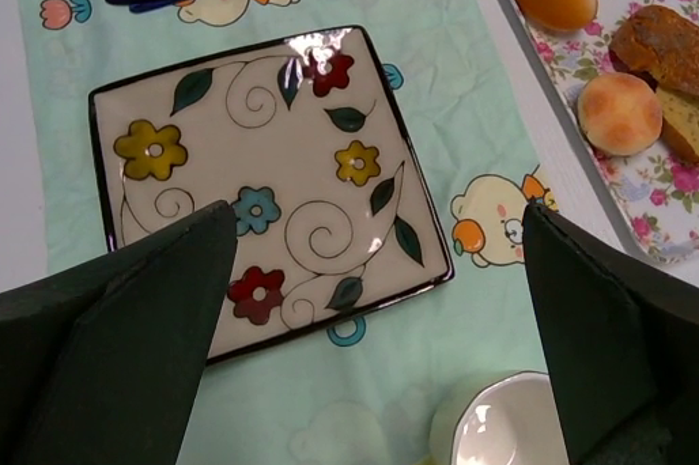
1. How far left or right of the fingertips is the floral tray @ <284, 128>?
left: 8.2 centimetres
2. State the distance between the gripper fingertips and the bread @ <656, 42>.
35.5 centimetres
3. With 50 centimetres more along my pointing direction, would I still be short of the floral tray @ <284, 128>? (yes/no)
no
